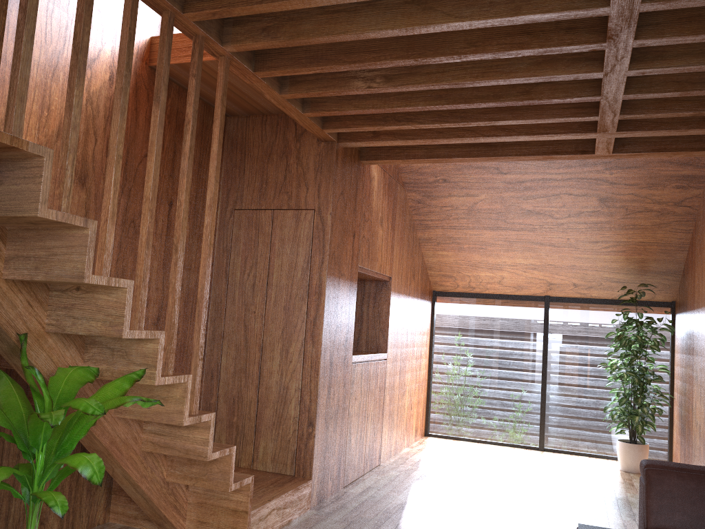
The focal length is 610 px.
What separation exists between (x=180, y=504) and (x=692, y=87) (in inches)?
124

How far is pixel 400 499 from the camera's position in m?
4.05

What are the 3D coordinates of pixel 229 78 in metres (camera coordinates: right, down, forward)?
(-0.77, -1.10, 3.54)

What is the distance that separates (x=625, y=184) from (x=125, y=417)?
159 inches

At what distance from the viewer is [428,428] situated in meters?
6.54

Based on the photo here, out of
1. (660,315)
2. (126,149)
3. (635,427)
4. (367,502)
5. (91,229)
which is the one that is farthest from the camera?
(660,315)

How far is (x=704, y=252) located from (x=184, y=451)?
3963 mm

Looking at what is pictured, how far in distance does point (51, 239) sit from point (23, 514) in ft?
4.90

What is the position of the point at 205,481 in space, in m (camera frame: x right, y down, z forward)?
(-0.74, 1.00, 2.87)

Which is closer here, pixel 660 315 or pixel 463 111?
pixel 463 111

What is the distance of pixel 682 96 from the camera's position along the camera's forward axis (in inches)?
120

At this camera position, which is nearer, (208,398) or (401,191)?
(208,398)

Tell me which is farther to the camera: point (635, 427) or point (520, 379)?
point (520, 379)

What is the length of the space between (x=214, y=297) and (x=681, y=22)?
305 centimetres

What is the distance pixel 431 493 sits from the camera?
425 cm

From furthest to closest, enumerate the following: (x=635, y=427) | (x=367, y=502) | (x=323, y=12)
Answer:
(x=635, y=427), (x=367, y=502), (x=323, y=12)

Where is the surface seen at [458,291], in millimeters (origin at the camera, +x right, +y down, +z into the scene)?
(1029, 247, 6563)

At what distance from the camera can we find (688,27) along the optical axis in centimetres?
230

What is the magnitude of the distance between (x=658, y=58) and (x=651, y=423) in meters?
3.82

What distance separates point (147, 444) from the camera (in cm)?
276

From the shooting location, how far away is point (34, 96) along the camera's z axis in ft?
8.95

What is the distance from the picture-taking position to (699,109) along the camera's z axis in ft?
9.92

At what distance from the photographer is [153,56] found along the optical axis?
3.43 meters
